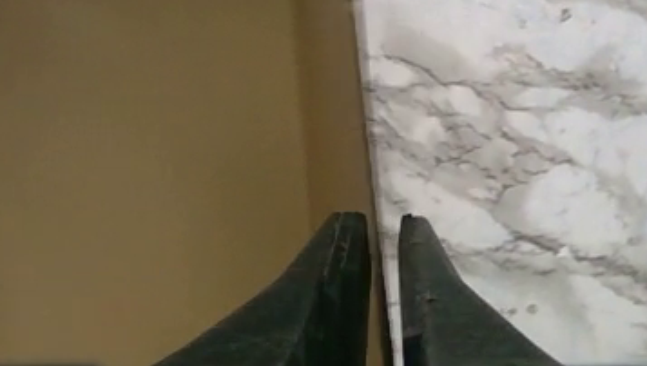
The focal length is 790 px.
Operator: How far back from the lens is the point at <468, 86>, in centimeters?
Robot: 41.7 cm.
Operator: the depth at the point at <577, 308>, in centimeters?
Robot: Roughly 44.7 cm.
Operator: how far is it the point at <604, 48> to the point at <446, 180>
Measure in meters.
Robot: 0.116 m or so.
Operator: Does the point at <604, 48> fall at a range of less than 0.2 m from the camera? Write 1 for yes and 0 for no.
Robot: 0
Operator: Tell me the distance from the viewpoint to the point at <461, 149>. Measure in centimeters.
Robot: I'd estimate 42.2 cm.
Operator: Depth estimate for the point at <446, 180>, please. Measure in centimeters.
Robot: 42.4 cm.
